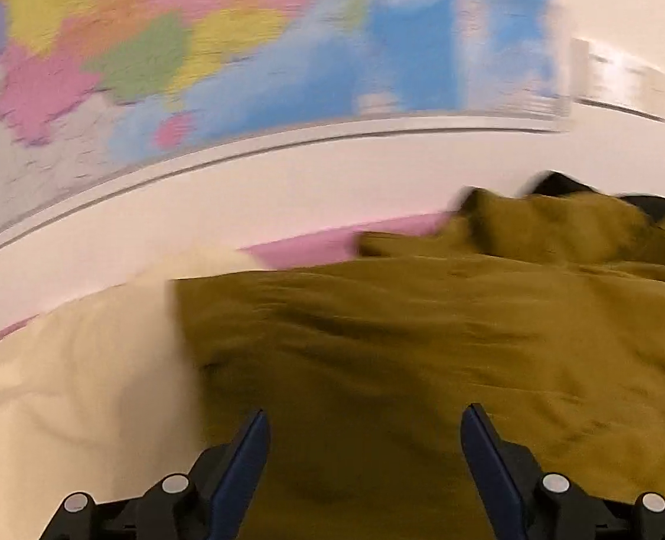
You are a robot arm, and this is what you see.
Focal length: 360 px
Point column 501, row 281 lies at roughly 19.5 cm from the camera.
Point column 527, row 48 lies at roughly 30.8 cm from the camera.
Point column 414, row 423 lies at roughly 14.5 cm from the camera.
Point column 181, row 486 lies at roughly 6.4 cm from the camera.
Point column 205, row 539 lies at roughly 5.3 cm from the camera.
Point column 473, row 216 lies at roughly 32.3 cm from the camera.
